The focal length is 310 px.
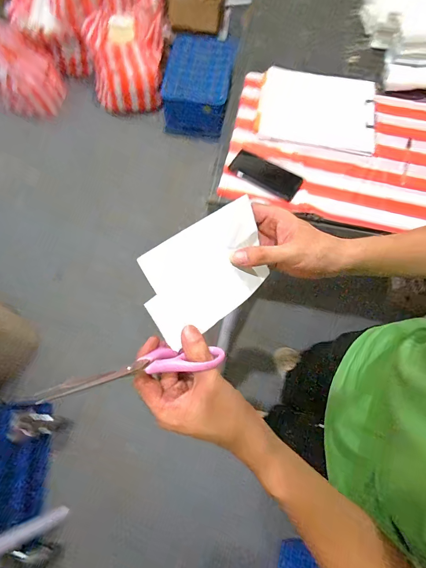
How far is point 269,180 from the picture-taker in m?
0.708

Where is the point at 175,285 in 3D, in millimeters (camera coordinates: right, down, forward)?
(-37, -1, 298)

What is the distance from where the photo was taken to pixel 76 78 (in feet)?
5.991

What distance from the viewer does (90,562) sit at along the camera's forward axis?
1152 millimetres

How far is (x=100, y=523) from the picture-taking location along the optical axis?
1.221 meters

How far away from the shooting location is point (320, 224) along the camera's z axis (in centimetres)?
69.3

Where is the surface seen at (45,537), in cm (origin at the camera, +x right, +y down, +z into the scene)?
(-60.1, 90.0, 112.1)

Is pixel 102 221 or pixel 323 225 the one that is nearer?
pixel 323 225

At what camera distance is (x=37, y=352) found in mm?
1287

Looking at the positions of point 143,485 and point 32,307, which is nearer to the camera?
point 143,485

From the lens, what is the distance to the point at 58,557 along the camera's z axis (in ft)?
3.706

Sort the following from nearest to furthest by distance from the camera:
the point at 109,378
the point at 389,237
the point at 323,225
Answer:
1. the point at 109,378
2. the point at 389,237
3. the point at 323,225

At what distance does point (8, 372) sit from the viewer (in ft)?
3.914

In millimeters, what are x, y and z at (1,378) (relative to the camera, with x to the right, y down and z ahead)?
(-810, 352, 1168)

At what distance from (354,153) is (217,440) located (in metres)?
0.724

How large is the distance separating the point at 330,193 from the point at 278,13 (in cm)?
76.5

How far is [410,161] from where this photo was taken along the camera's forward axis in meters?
0.748

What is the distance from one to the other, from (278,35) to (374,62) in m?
0.408

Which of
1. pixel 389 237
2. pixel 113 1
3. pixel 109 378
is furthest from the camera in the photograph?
pixel 113 1

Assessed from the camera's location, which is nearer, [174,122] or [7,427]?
[7,427]

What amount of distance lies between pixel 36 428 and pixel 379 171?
141.9 cm

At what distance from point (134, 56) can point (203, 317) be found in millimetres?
1766

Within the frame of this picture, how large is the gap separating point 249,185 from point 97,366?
1.136 meters
